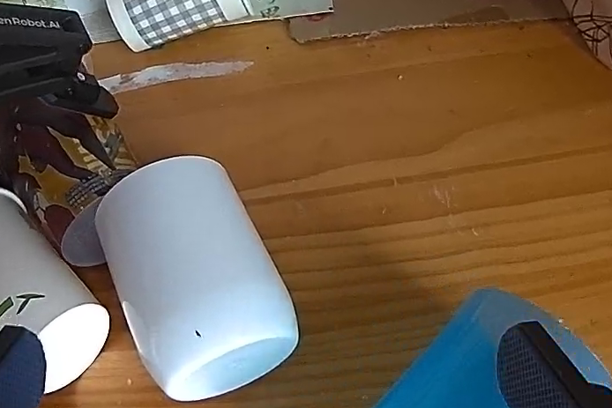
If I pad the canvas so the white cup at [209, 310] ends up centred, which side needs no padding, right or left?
Right

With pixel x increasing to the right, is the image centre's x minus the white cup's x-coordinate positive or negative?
Positive

